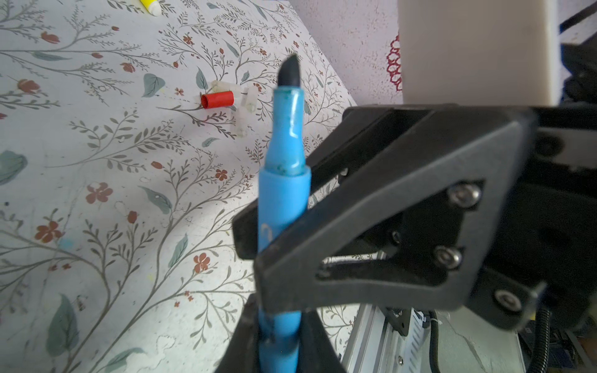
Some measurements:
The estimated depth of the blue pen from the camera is 56 mm.
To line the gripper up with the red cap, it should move 68 mm left and 60 mm up.
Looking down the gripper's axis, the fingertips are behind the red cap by 213 mm.
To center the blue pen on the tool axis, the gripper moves 0 mm right and 68 mm up.
